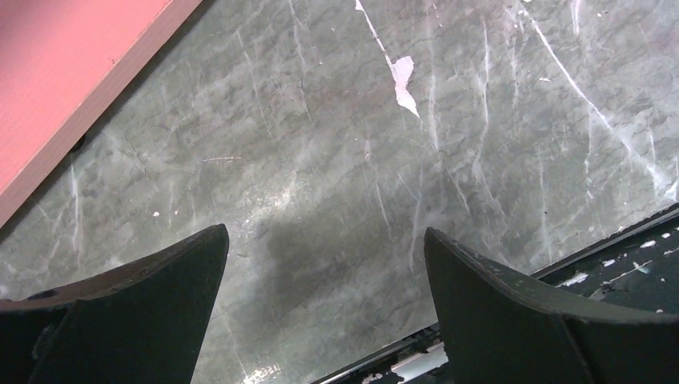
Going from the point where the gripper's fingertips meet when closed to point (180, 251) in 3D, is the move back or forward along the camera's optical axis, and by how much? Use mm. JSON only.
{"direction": "back", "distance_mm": 41}

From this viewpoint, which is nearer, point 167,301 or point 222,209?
point 167,301

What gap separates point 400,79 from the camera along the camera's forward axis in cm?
18.5

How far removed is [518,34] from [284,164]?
14.4cm

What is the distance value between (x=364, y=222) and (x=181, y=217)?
0.099 meters

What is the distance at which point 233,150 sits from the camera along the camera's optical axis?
7.34 inches

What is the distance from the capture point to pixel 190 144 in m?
0.187

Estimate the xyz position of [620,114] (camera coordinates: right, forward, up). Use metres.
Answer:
(0.150, 0.182, 0.043)

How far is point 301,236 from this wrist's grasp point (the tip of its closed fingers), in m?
0.038

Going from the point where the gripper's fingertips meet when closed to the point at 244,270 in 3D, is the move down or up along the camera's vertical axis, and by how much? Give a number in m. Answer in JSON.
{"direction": "down", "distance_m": 0.023}

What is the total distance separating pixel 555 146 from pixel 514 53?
0.055 metres

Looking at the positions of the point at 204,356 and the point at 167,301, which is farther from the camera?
the point at 204,356

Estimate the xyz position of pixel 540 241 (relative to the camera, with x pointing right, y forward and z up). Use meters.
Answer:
(0.107, 0.181, -0.025)

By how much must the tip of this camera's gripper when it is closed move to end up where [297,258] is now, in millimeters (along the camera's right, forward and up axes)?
(-16, 35, -17)

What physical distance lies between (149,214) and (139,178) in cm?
2.1

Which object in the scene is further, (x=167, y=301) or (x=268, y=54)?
(x=268, y=54)

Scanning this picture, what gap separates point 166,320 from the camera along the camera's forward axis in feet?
0.320

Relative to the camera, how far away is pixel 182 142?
18.7 centimetres

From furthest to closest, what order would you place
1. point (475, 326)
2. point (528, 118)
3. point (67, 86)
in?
point (528, 118)
point (67, 86)
point (475, 326)

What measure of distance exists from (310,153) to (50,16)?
13.8 cm

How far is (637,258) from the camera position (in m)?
0.178

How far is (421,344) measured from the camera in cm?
18.1

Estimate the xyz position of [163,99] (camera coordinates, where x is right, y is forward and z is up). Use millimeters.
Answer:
(-96, 188, 52)

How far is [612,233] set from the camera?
180 mm

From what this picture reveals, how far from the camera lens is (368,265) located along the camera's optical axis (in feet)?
0.600

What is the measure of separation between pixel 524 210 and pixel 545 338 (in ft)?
0.443

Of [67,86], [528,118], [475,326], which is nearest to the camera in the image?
[475,326]
